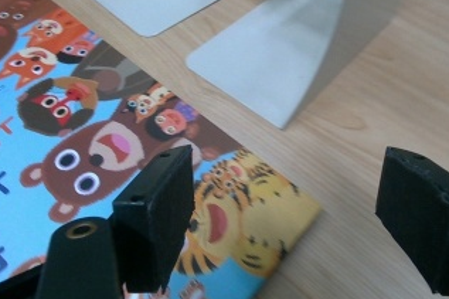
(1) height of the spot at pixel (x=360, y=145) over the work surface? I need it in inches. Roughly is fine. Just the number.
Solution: 0
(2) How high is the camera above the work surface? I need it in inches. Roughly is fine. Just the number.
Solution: 6
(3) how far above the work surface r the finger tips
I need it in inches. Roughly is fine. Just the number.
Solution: 2
